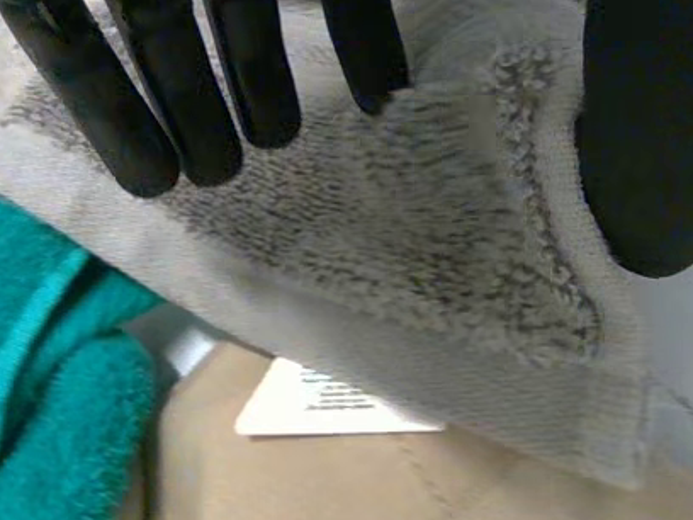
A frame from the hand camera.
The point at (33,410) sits 19 centimeters from the camera.
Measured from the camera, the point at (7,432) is 19 centimeters away.
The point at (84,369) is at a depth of 19 centimeters.
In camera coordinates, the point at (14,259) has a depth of 21 centimeters.
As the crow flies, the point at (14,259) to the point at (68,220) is 3 centimeters.
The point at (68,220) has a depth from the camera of 20 centimeters.
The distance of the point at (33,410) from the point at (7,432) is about 1 centimeter.
